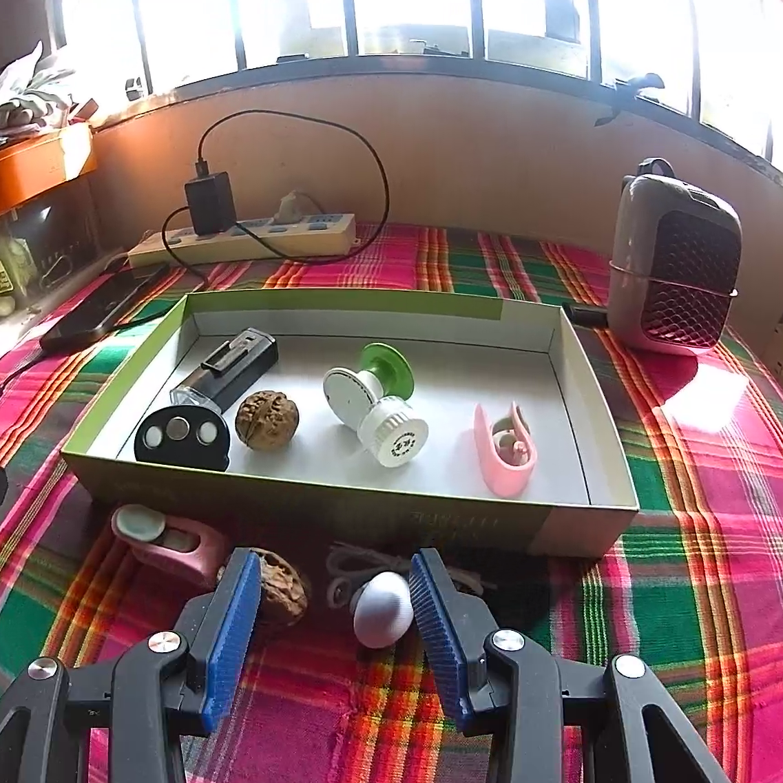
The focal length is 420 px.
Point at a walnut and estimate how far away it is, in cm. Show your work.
Location: (266, 419)
Edge pixels: (235, 420), (299, 420)
Span in pixels = 299 - 235 = 64 px
Physical span: about 2.9 cm
Distance = focal length * physical span / span in pixels = 420 * 2.9 / 64 = 19.0 cm
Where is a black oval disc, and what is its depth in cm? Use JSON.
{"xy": [182, 436], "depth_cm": 17.9}
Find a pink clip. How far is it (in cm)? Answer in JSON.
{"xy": [505, 449], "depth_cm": 17.3}
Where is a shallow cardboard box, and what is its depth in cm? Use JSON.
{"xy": [348, 498], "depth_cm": 14.2}
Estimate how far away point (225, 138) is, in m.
0.408
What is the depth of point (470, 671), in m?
0.070
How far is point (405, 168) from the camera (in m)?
0.402
